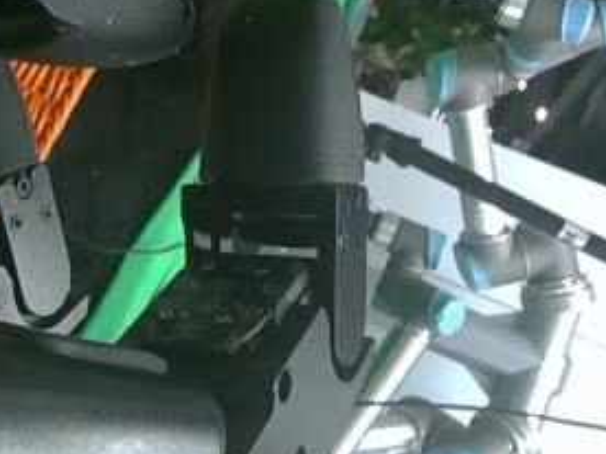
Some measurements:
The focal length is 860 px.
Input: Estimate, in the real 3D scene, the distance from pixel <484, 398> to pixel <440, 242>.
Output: The distance is about 1.4 feet.
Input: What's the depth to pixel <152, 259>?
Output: The depth is 3.2 feet.
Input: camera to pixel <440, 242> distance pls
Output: Pixel <440, 242> sits about 5.5 feet away.
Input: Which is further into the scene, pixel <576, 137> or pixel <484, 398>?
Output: Pixel <576, 137> is deeper.
